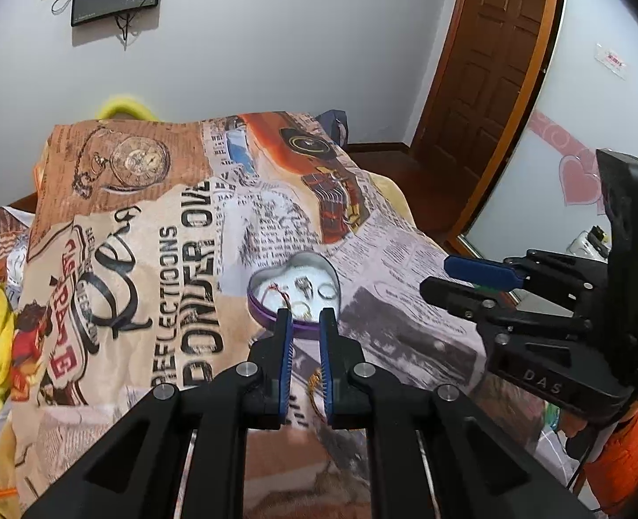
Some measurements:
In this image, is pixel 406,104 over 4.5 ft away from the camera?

Yes.

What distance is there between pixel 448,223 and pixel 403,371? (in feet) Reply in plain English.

The distance separating pixel 448,223 and pixel 403,371 is roughly 5.1 ft.

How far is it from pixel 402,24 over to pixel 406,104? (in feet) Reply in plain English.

Pixel 402,24 and pixel 406,104 are 2.3 ft apart.

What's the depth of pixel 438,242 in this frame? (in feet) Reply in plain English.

Pixel 438,242 lies at roughly 4.7 ft from the camera.

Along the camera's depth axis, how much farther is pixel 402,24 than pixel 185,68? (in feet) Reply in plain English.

The camera's distance to pixel 402,24 is greater than its distance to pixel 185,68 by 1.0 ft.

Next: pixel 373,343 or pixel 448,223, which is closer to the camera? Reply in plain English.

When pixel 373,343 and pixel 448,223 are compared by distance to the camera, the closer is pixel 373,343.

